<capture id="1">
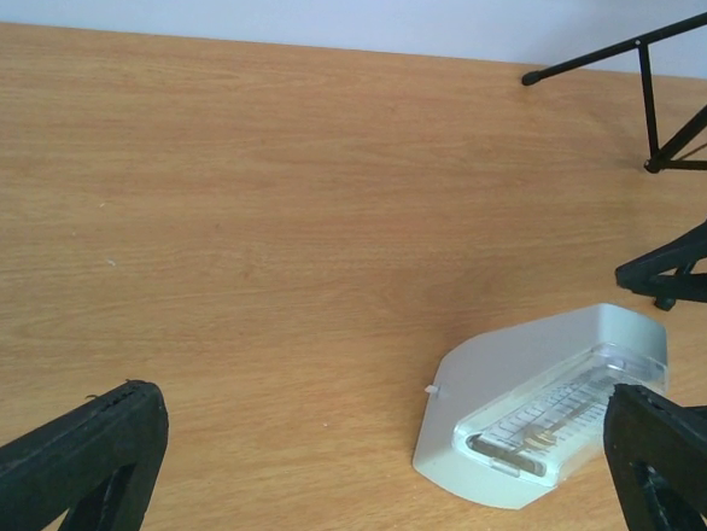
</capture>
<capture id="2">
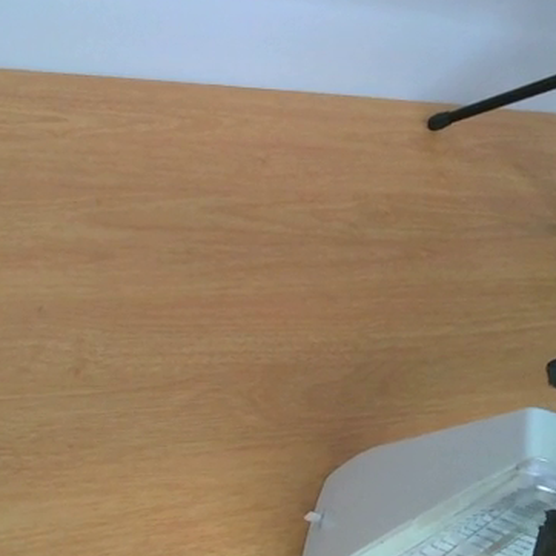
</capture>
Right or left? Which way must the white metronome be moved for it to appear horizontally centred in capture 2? left
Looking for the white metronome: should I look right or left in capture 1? right
